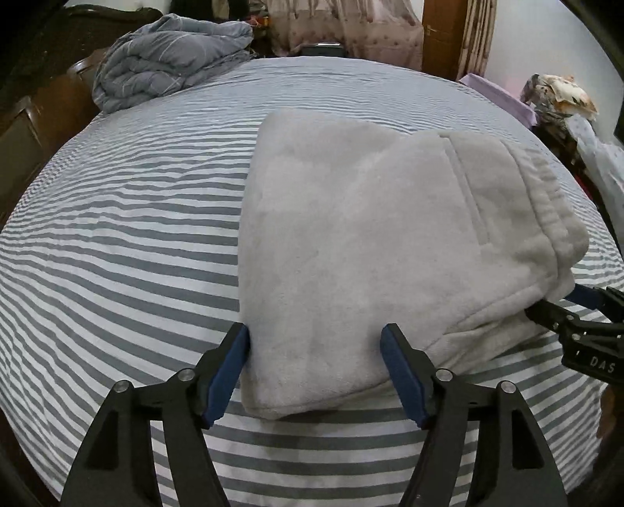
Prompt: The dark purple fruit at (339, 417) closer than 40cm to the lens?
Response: can't see any dark purple fruit

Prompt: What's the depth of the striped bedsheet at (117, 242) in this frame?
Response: approx. 18cm

